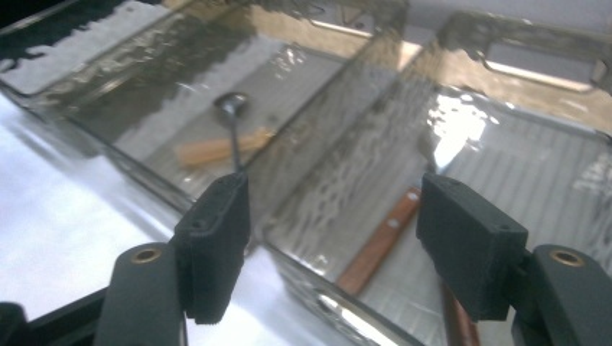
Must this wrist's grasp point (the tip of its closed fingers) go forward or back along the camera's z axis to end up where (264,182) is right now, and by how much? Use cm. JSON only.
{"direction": "forward", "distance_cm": 8.7}

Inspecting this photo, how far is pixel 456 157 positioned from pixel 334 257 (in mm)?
137

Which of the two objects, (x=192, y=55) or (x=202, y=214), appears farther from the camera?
(x=192, y=55)

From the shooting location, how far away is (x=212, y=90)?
1.088ft

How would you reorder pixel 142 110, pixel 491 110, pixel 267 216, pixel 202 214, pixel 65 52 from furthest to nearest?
1. pixel 65 52
2. pixel 142 110
3. pixel 491 110
4. pixel 267 216
5. pixel 202 214

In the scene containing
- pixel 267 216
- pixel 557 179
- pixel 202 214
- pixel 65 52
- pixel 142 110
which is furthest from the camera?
pixel 65 52

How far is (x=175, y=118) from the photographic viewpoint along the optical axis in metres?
0.322

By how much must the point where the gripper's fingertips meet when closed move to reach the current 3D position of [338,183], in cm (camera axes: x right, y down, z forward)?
(1.3, -0.2, 9.5)

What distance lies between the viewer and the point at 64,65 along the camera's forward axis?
379mm

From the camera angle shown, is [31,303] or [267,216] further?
[31,303]

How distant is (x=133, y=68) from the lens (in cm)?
29.9

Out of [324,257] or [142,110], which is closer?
[324,257]

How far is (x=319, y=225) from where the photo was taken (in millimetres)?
213

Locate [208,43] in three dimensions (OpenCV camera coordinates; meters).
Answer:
(-0.110, -0.149, 0.356)

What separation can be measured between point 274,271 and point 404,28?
0.248 m

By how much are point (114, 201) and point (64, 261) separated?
57 millimetres

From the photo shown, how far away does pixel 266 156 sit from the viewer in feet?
0.617

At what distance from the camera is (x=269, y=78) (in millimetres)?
353

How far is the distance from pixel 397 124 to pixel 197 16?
242 millimetres

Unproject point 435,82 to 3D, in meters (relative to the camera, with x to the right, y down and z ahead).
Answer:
(0.125, -0.088, 0.300)

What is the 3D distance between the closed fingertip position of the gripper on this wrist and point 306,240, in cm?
9.8

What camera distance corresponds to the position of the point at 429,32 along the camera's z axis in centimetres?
29.5

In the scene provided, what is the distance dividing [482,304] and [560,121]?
282mm

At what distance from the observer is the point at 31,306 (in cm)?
21.6

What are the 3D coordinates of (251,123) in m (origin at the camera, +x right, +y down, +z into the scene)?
(-0.052, -0.050, 0.309)

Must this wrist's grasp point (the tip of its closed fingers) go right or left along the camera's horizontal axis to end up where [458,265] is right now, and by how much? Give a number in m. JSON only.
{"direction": "right", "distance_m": 0.031}

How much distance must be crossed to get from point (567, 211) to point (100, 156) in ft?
1.307
